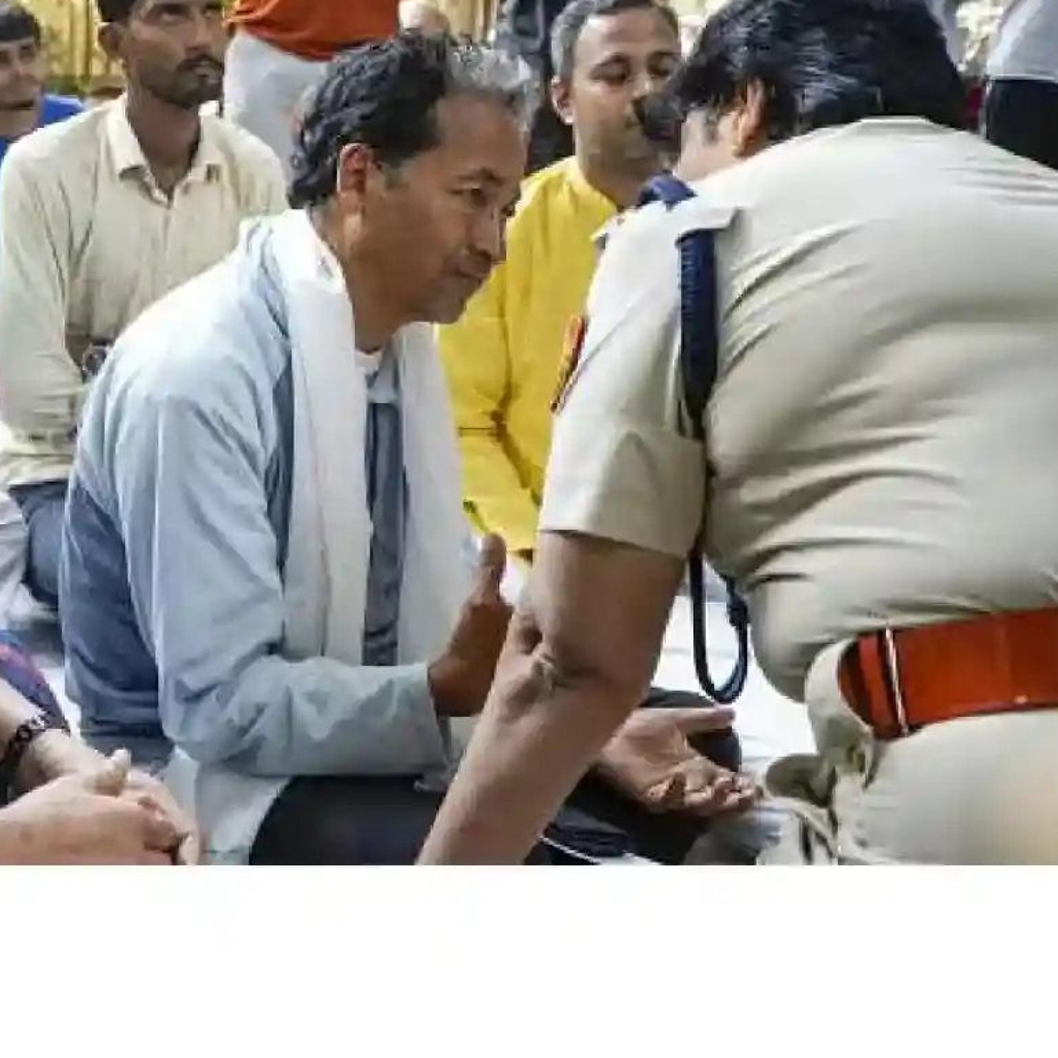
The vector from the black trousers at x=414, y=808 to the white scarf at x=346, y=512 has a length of 24 centimeters.
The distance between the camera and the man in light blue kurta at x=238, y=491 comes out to 232 centimeters.
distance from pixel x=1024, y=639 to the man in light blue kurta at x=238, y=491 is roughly 61 centimeters
